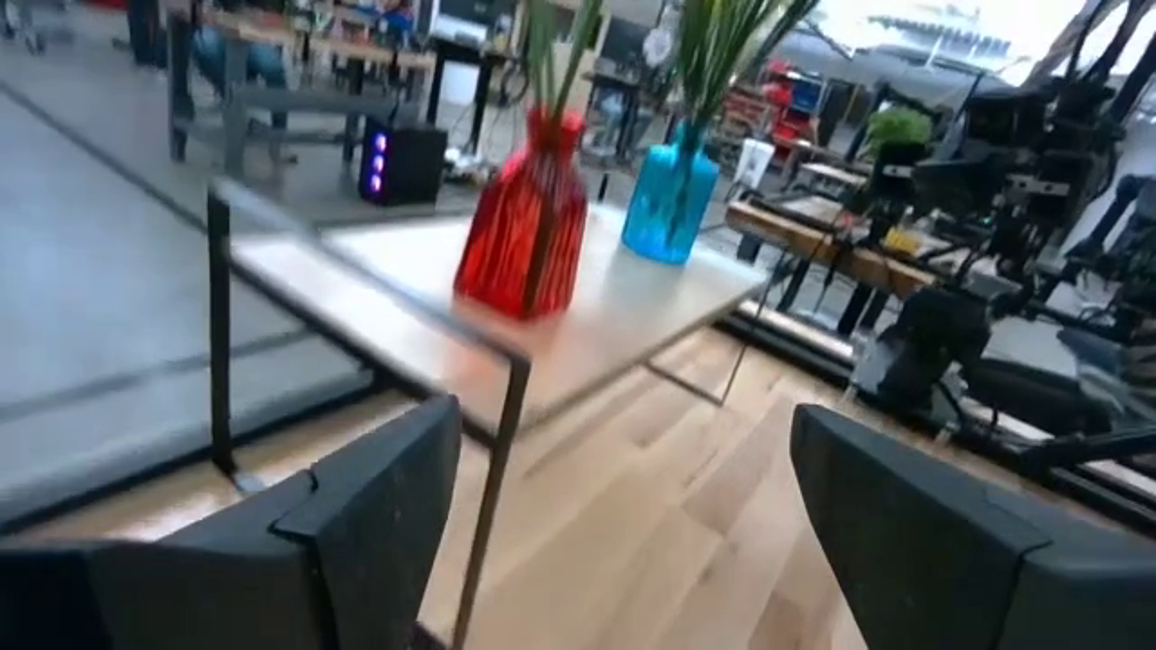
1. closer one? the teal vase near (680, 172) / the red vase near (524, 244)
red vase
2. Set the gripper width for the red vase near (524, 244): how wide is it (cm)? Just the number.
5.7
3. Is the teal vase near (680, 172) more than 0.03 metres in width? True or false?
true
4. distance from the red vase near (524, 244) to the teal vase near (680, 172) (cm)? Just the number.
21.4
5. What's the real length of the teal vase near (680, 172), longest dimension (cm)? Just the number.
10.2
